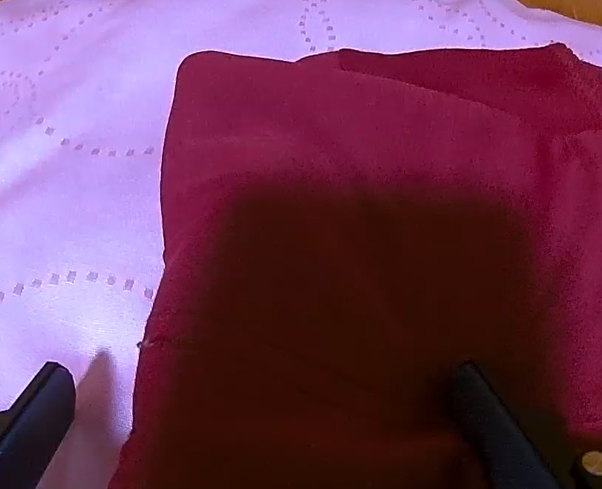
[request] What's the camera's distance to the spot at (495, 479) (mm)? Roughly is fine. Digits only.
[reply] 85
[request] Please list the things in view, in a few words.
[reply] Dark red cloth, pale patterned sheet, black gripper fingers
[request] What depth does the camera see the spot at (136, 10) at (mm)? Roughly is fine. Digits only.
[reply] 257
[request] How far does the dark red garment at (446, 205) lie from the point of view of this shot (mm)? Roughly is fine. Digits only.
[reply] 138
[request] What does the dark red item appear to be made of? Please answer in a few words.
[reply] Soft woven or knitted fabric
[request] what is distance of the spot at (255, 476) to the camera
[mm] Roughly is fine. Digits only.
[reply] 85
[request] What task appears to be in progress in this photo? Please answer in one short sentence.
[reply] A gripper appears to be handling or folding a piece of cloth.
